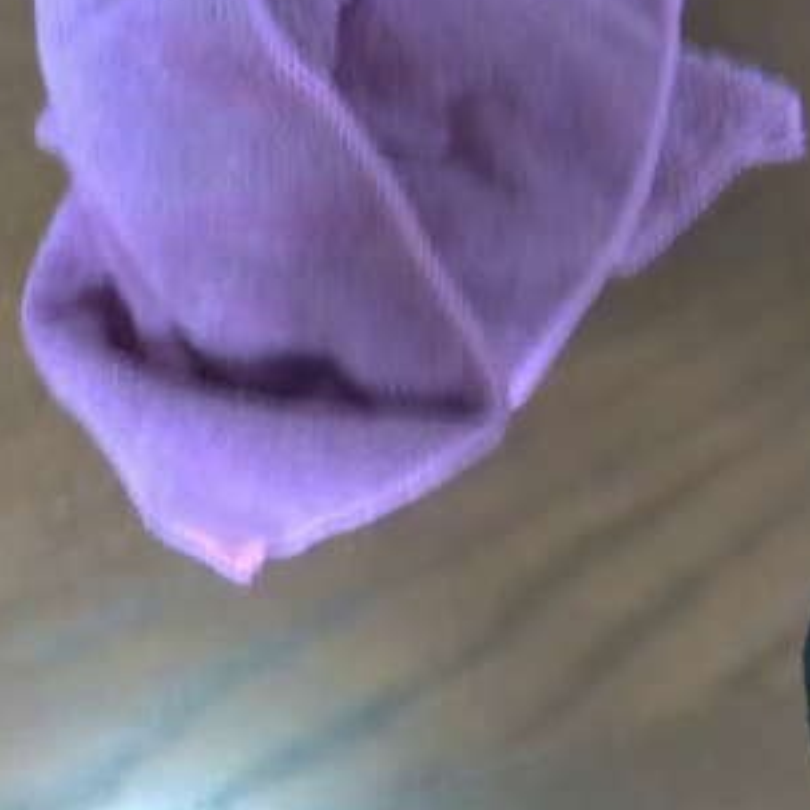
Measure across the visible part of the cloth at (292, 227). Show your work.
True size: about 15.1 cm
Opposite edges: (49, 227), (685, 227)
Size in the image = 685 - 49 = 636 px
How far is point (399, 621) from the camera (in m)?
0.206
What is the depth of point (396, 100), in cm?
21.2
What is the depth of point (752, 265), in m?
0.210
